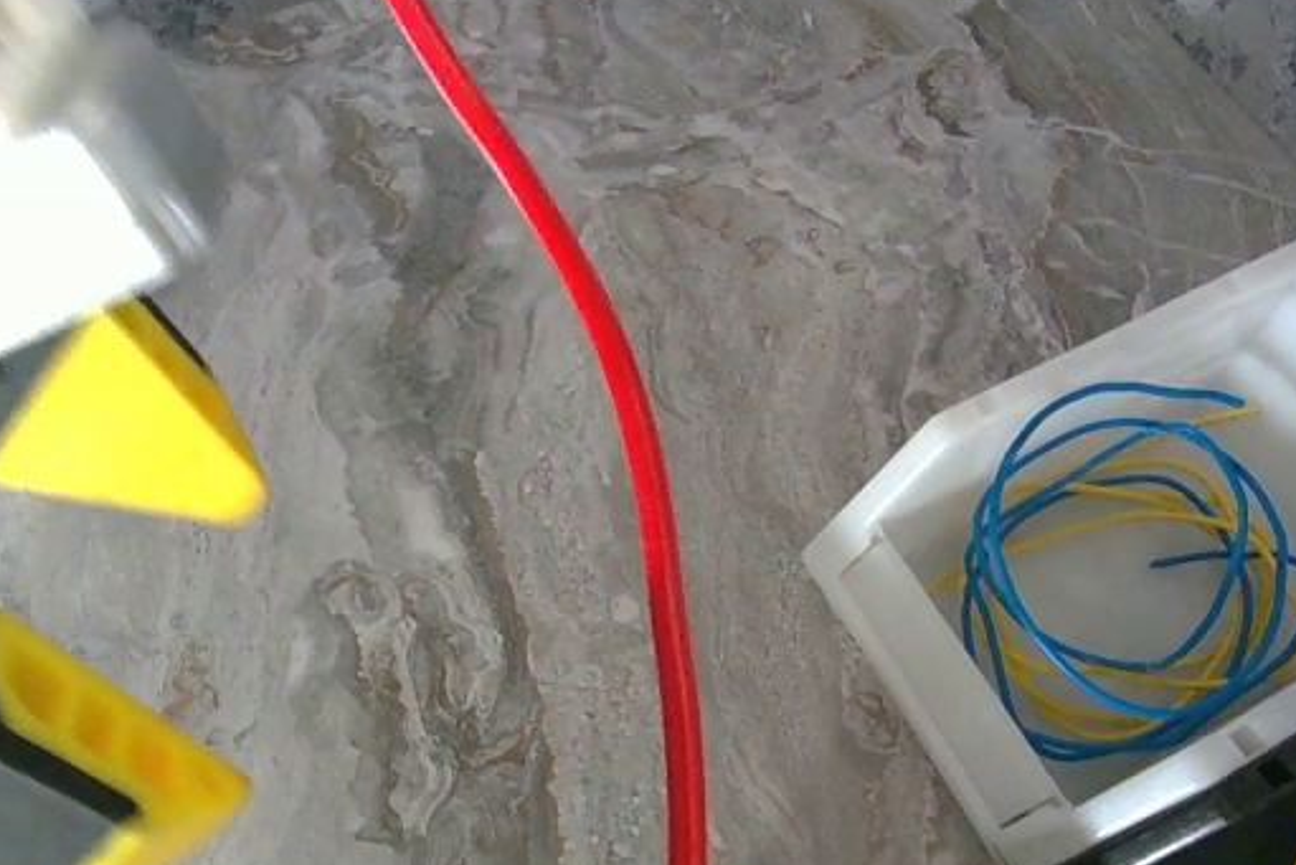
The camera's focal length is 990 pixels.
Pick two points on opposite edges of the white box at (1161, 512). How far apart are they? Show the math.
Actual size ≈ 12.1 cm
Edge pixels: (1065, 355), (1295, 731)
Apparent size = sqrt((1295 - 1065)^2 + (731 - 355)^2) = 441 px
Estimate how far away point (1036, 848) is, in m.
0.28
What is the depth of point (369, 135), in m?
0.44
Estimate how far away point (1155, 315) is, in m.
0.30
